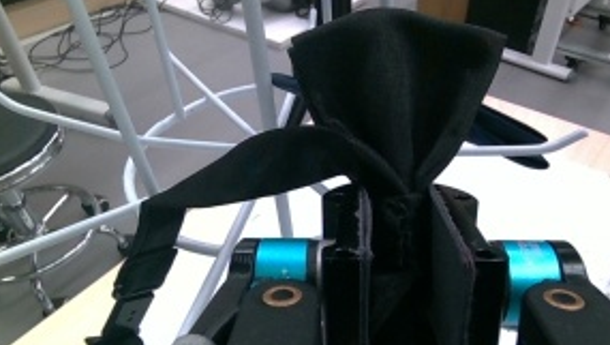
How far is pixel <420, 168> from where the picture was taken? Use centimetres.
8.6 cm
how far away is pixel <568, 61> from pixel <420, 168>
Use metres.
2.190 m
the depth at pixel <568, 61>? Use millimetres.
1914 mm
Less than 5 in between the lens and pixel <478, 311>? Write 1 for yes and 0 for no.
1
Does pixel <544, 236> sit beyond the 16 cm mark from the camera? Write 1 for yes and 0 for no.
1
